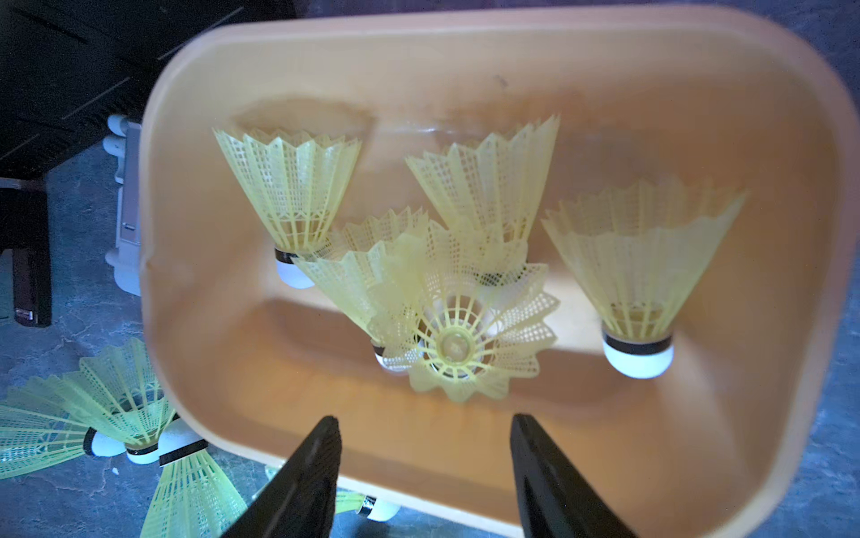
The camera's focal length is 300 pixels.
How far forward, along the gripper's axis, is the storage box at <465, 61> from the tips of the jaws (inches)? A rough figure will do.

About 3 in, forward only.

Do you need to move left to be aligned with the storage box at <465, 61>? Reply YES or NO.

NO.

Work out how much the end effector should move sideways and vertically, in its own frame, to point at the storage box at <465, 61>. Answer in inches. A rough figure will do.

Shift 1 in right and 4 in up.

